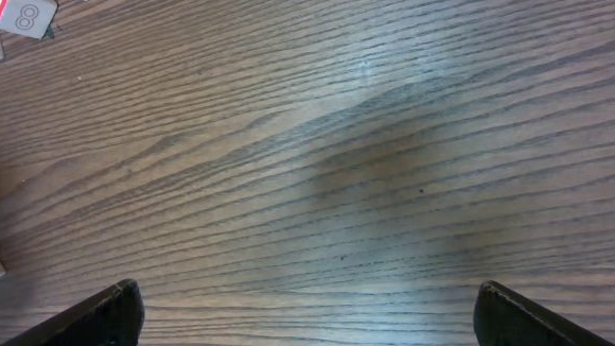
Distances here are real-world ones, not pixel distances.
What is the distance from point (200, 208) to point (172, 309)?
88mm

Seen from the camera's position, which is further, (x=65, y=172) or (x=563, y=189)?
(x=65, y=172)

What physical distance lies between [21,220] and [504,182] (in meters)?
0.362

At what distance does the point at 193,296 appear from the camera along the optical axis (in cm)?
25.6

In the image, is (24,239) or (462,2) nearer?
(462,2)

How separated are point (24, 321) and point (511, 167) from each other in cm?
40.5

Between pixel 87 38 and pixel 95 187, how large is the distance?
0.352ft

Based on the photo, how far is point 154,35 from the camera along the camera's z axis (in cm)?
22.7

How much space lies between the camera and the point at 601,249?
187mm

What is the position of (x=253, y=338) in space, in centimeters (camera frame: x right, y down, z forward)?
(-3.9, 12.0, 25.0)

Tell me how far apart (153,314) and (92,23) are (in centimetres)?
21.9

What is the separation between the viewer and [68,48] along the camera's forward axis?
244mm

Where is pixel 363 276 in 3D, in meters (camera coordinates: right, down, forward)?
(0.036, 0.067, 0.222)

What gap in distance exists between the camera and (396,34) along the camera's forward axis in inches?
7.60

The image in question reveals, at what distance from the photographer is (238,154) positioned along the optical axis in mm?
228

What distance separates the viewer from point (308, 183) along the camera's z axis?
0.220 m

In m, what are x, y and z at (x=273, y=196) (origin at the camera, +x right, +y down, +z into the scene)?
(-0.023, 0.016, 0.227)

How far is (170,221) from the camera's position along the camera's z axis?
0.817 ft

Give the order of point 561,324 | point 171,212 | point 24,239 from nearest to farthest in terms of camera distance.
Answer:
1. point 561,324
2. point 171,212
3. point 24,239

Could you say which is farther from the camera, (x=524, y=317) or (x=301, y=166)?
(x=301, y=166)

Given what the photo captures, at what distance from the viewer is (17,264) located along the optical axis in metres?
0.293

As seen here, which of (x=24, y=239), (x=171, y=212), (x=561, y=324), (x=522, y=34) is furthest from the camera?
(x=24, y=239)

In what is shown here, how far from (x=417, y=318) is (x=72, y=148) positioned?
0.275m
